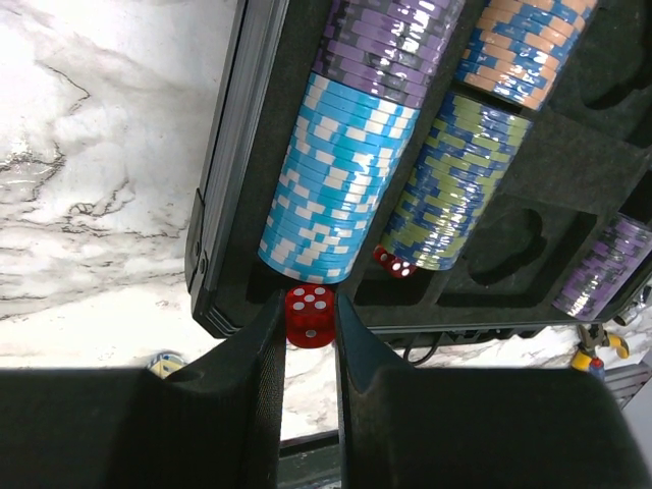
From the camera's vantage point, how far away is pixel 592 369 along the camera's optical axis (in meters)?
0.50

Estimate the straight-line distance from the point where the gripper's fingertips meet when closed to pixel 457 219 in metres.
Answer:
0.07

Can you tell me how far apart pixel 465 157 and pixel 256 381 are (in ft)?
0.36

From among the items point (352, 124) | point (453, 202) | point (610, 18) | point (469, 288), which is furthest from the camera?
point (469, 288)

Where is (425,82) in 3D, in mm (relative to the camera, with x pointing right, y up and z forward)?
(29, 51, 121)

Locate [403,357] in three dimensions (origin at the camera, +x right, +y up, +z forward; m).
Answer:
(0.052, -0.075, 0.280)

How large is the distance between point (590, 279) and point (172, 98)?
254mm

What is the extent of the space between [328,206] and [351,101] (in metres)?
0.03

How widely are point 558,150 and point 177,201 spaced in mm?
176

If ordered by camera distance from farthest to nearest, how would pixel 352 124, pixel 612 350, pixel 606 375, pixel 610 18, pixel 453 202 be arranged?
pixel 606 375
pixel 612 350
pixel 610 18
pixel 453 202
pixel 352 124

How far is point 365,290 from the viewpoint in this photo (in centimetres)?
19.5

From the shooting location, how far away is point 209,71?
0.16m

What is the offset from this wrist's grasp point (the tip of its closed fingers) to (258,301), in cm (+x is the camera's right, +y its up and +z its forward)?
(-2.3, -0.3, 1.6)

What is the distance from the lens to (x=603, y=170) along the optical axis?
20.4 cm

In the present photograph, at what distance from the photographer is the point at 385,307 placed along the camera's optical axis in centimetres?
19.7

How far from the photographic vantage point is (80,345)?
20.2 centimetres

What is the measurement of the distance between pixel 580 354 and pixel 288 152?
480mm

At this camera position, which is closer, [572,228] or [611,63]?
[611,63]

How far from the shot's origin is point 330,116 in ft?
0.39

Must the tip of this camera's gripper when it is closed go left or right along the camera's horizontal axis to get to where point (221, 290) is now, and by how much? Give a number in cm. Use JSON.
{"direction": "left", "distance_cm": 3.5}

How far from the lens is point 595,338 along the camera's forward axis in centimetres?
44.2

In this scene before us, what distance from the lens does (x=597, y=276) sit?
24.4 cm

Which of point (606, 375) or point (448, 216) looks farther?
point (606, 375)

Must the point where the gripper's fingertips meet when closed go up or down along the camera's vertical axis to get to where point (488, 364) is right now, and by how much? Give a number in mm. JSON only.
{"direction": "down", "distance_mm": 96}

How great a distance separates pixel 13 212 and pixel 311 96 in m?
0.13

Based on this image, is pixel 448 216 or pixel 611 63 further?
pixel 611 63

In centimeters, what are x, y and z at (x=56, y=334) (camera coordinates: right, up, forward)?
(-13.3, -4.2, 19.3)
